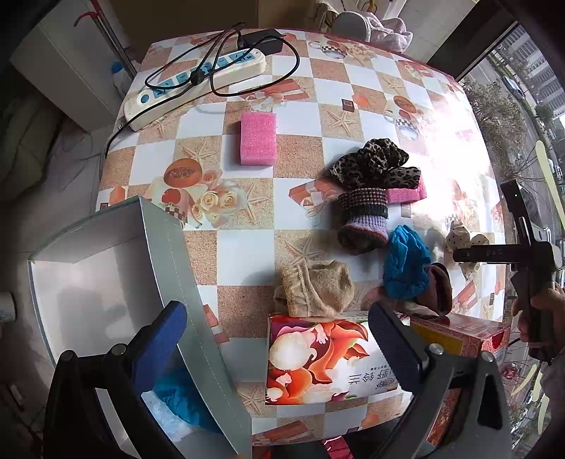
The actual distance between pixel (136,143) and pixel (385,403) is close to fifty-three centimetres.
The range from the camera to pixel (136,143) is twenty-four centimetres.
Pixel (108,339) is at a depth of twenty-one centimetres.
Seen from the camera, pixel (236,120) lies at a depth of twenty-six centimetres.
